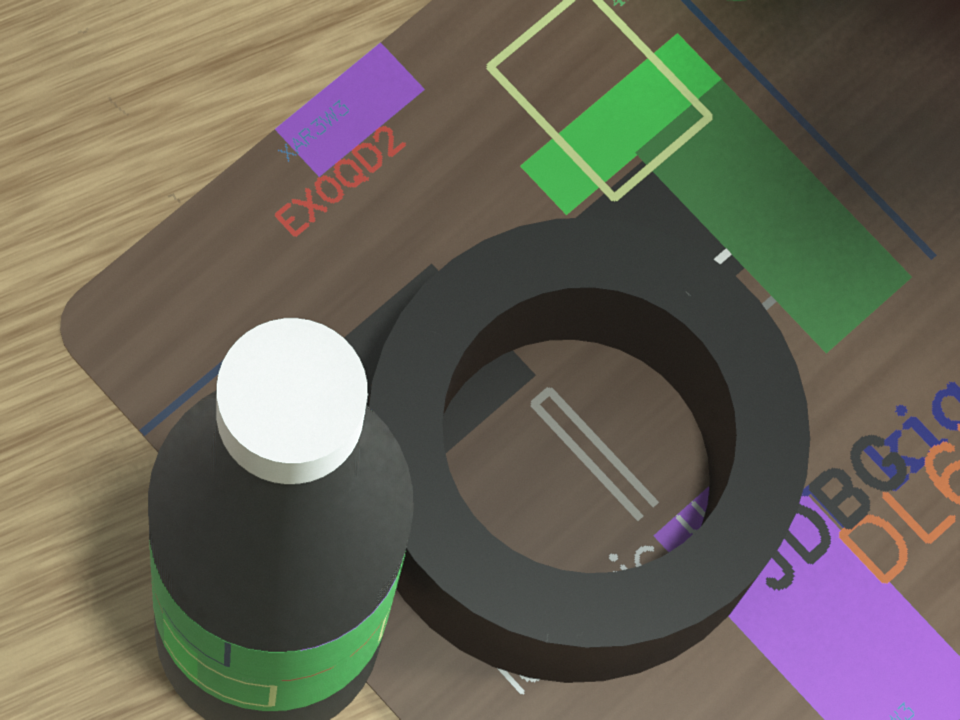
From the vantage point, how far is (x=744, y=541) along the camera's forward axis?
0.862m

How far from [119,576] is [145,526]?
1.5 centimetres

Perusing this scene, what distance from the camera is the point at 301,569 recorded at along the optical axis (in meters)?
0.734

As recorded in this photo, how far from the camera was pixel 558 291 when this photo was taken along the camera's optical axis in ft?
2.880

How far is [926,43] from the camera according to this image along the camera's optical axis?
37.65 inches

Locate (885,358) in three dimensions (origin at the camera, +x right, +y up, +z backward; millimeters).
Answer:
(112, 0, -929)

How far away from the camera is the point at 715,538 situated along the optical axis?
86.1 cm

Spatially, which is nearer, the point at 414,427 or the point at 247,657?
the point at 247,657

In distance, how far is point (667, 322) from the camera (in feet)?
2.901

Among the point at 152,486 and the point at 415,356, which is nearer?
the point at 152,486

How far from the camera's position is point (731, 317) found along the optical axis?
0.878 m

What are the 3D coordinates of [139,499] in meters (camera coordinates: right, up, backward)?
(-0.091, -0.037, -0.903)

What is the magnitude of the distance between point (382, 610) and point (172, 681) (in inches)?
4.16

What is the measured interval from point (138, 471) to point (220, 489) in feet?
0.622

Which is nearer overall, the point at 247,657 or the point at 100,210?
the point at 247,657

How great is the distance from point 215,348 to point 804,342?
0.530 feet

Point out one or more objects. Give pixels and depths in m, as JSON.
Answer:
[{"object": "bottle", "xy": [277, 531], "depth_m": 0.721}]

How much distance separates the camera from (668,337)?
893 millimetres
